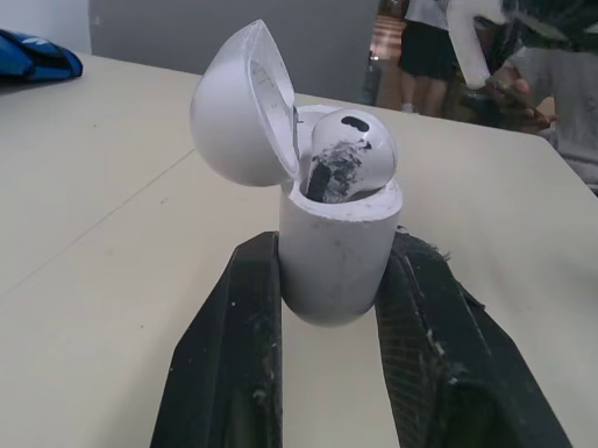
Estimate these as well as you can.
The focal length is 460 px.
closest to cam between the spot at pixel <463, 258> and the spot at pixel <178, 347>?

The spot at pixel <178, 347>.

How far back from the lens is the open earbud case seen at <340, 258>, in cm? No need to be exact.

Around 7 cm.

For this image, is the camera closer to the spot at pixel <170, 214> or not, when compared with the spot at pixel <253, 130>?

No.

